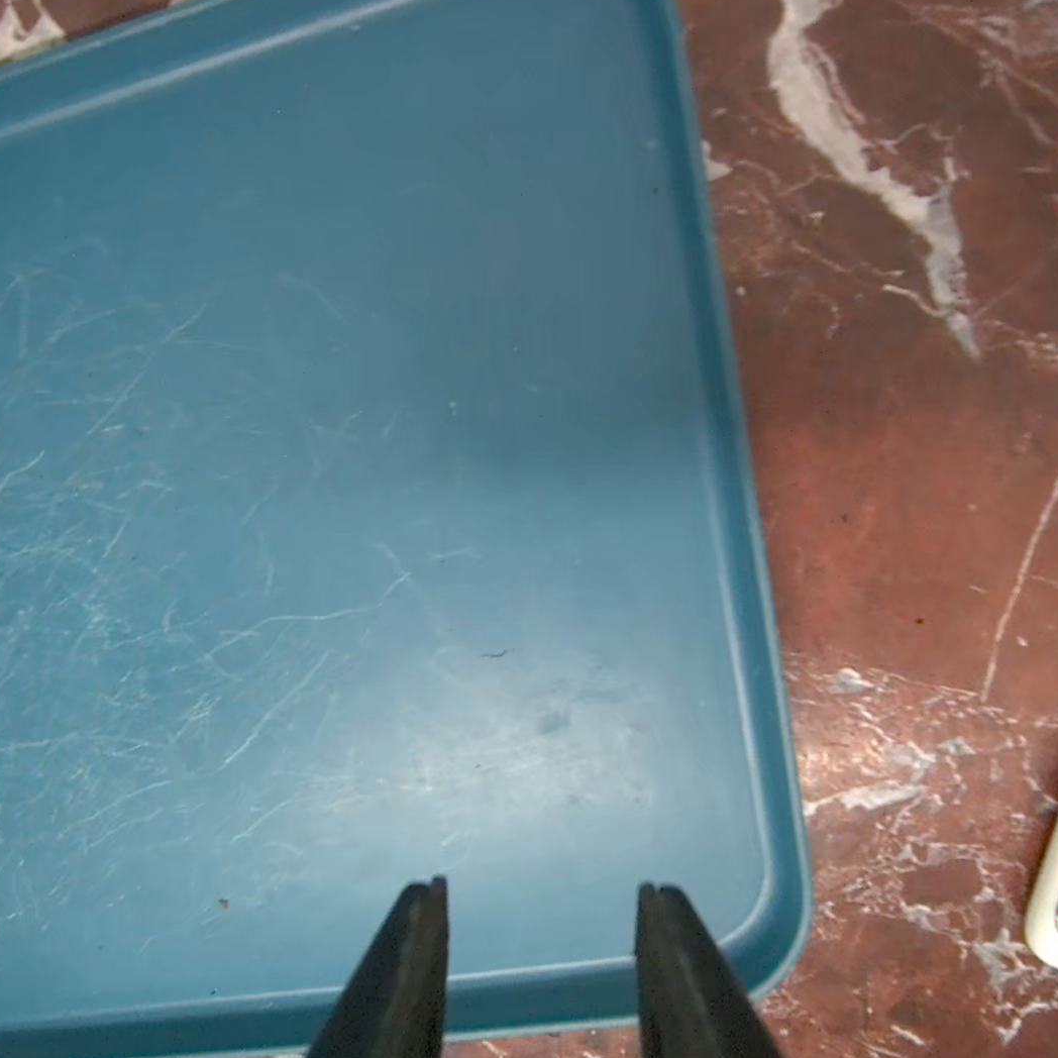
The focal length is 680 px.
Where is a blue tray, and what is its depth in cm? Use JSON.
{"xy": [220, 343], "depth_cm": 18.5}
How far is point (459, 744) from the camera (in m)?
0.20
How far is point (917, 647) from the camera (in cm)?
18.1
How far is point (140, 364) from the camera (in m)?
0.19
